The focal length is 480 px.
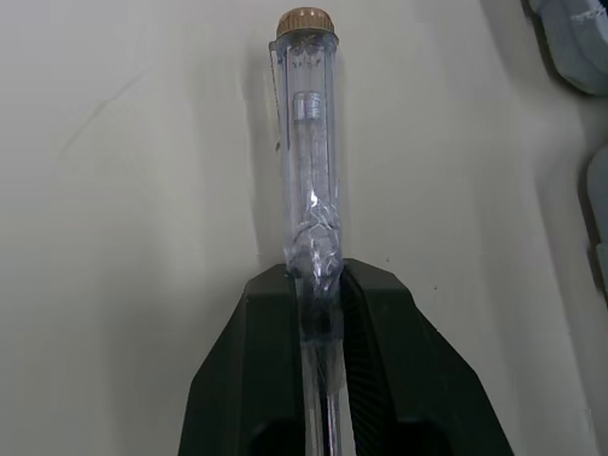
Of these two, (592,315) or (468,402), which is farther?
(592,315)

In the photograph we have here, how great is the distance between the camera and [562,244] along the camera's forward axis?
11.8 centimetres

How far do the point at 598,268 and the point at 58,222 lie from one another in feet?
0.413

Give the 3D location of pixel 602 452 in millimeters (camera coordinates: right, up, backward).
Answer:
(68, -51, -109)

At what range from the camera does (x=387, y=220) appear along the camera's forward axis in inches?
4.36

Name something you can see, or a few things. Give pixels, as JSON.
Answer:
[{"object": "clear screwdriver", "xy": [304, 140]}]

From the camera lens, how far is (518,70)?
0.411 feet

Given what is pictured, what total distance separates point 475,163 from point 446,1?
0.144ft

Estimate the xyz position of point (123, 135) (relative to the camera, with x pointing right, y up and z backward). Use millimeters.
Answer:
(-39, 20, -102)

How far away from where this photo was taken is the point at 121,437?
0.090 metres

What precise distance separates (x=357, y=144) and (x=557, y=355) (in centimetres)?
6.8

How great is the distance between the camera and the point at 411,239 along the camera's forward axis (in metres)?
0.111

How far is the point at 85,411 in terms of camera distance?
9.0 cm

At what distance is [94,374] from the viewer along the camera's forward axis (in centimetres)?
9.2

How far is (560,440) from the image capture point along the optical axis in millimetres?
108

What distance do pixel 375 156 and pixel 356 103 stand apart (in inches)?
0.54

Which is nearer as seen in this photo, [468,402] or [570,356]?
[468,402]

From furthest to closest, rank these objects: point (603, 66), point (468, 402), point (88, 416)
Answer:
point (603, 66) > point (88, 416) > point (468, 402)
